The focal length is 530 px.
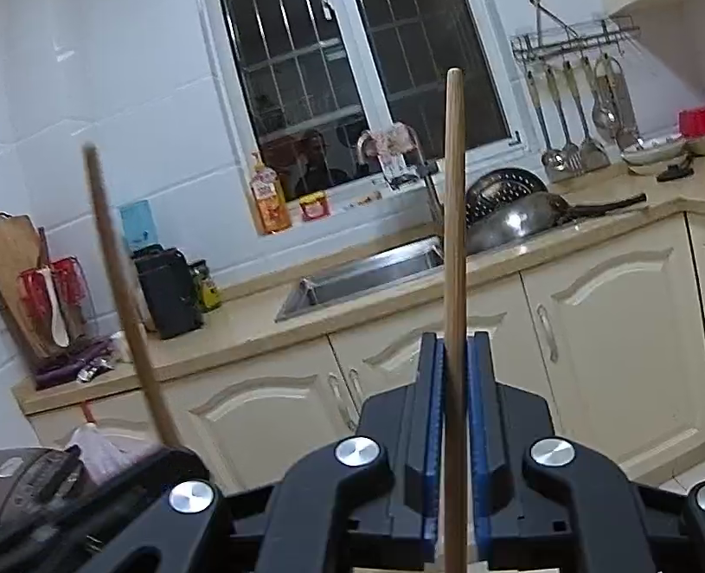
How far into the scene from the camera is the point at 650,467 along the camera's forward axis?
3.983ft

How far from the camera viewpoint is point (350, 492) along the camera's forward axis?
7.6 cm

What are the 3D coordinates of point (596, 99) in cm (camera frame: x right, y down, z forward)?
(79.2, -60.8, 154.6)

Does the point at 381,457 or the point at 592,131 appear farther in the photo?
the point at 592,131

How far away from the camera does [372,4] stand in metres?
1.601

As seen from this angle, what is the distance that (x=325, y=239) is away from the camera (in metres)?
1.699

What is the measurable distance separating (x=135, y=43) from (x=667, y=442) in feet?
6.546

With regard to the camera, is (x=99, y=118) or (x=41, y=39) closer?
(x=41, y=39)

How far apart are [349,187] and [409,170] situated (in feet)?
0.833

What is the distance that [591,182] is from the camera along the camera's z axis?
5.021ft

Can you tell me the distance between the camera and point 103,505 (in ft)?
0.390

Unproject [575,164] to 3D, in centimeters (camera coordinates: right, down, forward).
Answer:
(71.4, -38.7, 158.3)

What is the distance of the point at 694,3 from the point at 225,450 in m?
1.972

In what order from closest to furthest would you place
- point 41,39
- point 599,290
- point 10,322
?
1. point 599,290
2. point 10,322
3. point 41,39

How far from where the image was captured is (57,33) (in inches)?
54.25

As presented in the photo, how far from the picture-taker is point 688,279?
109.0 cm

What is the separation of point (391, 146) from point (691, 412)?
109.8cm

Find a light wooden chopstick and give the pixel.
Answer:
(452,243)
